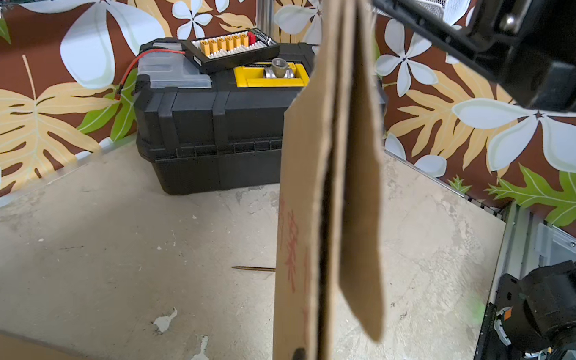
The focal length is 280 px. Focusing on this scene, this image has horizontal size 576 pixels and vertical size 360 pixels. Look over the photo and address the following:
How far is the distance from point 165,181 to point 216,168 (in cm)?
8.4

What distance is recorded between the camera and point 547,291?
12.27 inches

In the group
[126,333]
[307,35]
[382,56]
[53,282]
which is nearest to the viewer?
[126,333]

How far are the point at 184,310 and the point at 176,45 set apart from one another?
39.1 centimetres

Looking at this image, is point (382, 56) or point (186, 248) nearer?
point (186, 248)

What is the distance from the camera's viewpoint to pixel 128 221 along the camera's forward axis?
0.487 meters

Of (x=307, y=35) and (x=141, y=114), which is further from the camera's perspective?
(x=307, y=35)

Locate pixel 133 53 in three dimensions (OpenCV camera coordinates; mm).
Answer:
(-288, -221, 590)

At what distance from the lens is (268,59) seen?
20.15 inches

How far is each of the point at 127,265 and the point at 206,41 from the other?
1.102 ft

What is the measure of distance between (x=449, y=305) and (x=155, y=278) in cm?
45.8

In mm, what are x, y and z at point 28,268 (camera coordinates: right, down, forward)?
(-358, 118, 422)

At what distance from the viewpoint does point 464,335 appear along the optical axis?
0.397 metres

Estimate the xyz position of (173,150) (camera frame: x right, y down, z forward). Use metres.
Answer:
(-0.167, -0.039, 0.444)

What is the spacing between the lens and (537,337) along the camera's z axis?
34.3 cm

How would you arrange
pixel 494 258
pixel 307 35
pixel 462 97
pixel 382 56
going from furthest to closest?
pixel 307 35 > pixel 382 56 > pixel 462 97 > pixel 494 258

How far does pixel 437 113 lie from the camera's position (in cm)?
62.0

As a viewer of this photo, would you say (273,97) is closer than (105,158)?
Yes

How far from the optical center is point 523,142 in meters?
0.530

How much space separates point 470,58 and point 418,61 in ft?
1.741

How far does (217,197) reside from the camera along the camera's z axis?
53.6 centimetres

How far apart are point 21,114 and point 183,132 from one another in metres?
0.275

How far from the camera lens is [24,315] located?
0.380m
